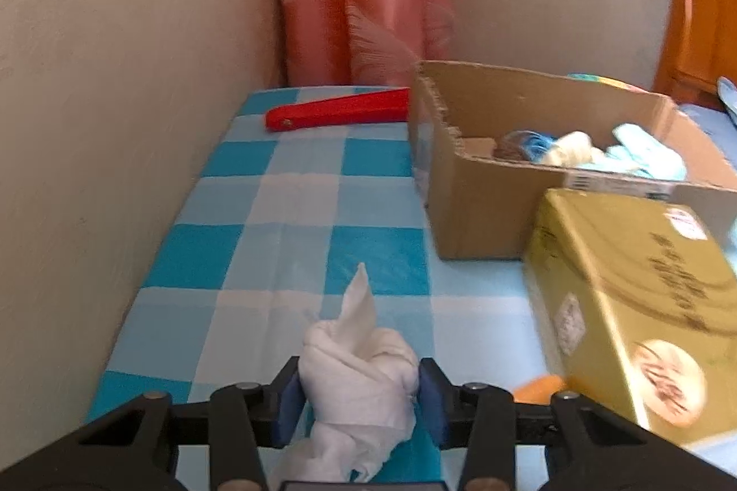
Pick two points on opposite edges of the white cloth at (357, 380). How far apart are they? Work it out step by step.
Actual size ≈ 3.9 cm
Opposite edges: (298, 368), (417, 393)
Size in the image = √((417 − 298)² + (393 − 368)²) = 122 px
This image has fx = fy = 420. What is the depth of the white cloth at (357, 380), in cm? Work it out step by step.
Distance from the camera = focal length × actual size ÷ size in the image = 420 × 3.9 ÷ 122 = 13.4 cm
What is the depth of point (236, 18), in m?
0.347
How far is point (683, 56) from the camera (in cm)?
72.8
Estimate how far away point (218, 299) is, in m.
0.214
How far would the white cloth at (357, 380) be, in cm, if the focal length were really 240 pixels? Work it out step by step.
Distance from the camera = focal length × actual size ÷ size in the image = 240 × 3.9 ÷ 122 = 7.7 cm
